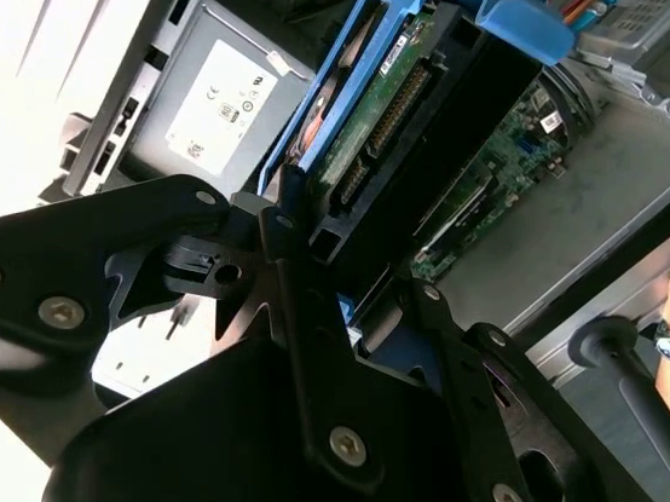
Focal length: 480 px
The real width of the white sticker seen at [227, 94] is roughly 0.043 metres.
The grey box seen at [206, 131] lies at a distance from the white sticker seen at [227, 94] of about 0.028 metres.
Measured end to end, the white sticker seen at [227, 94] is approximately 0.076 metres.
